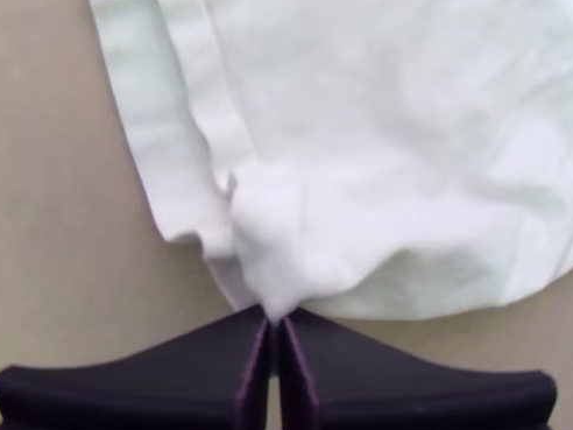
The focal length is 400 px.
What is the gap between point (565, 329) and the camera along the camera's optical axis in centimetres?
22.0

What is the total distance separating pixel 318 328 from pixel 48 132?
5.04 inches

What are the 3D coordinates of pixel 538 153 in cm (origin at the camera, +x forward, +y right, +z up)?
(17.2, 12.7, 3.0)

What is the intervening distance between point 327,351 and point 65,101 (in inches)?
5.34

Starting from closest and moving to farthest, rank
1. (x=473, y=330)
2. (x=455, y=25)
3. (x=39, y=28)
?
(x=39, y=28) < (x=455, y=25) < (x=473, y=330)

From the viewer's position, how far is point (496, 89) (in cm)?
16.3

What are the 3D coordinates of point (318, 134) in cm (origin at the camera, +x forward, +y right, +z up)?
(15.4, 1.3, 3.1)

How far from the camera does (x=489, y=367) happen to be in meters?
0.21

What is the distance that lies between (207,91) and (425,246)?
0.10 metres

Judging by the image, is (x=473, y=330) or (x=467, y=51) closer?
(x=467, y=51)

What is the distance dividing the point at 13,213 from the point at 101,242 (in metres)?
0.04

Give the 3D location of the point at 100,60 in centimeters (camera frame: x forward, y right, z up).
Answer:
(13.7, -7.3, 6.1)

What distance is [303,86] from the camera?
150mm

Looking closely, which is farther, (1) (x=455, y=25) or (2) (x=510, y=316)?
(2) (x=510, y=316)

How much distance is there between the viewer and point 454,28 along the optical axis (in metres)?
0.16

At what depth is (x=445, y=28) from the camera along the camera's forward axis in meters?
0.15

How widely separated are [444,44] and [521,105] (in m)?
0.05

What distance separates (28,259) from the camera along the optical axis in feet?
0.47

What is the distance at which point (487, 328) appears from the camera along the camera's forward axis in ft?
0.66

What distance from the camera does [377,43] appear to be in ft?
0.50

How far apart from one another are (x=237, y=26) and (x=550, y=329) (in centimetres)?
25.4

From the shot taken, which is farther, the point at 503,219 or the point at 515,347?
the point at 515,347

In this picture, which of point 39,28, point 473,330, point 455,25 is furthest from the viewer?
point 473,330
